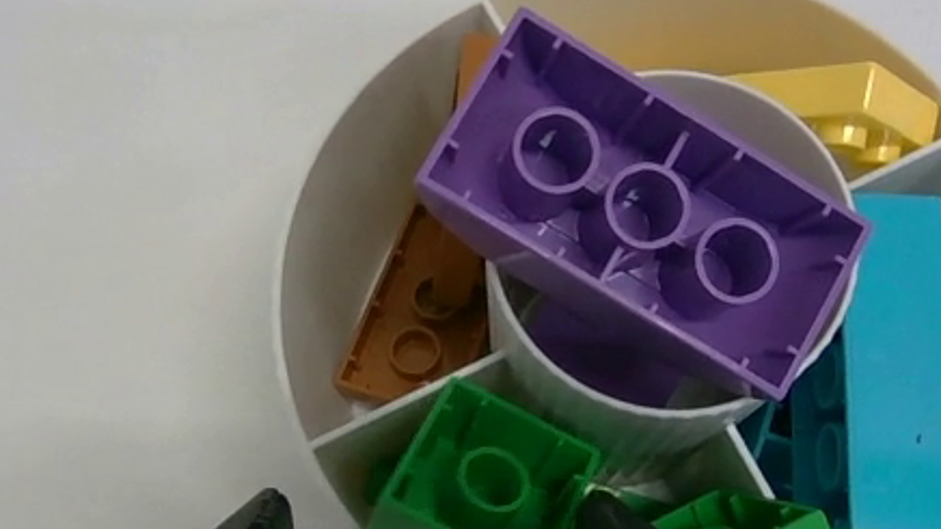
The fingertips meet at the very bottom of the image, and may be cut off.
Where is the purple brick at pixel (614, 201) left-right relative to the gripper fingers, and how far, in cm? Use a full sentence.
The sideways correction needed to align the end effector with the purple brick at pixel (614, 201) is 2.8 centimeters right.

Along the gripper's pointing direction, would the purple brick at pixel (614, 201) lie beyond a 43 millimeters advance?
nope

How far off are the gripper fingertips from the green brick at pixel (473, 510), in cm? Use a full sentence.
Distance from the claw tips to the green brick at pixel (473, 510) is estimated at 1.3 centimeters.

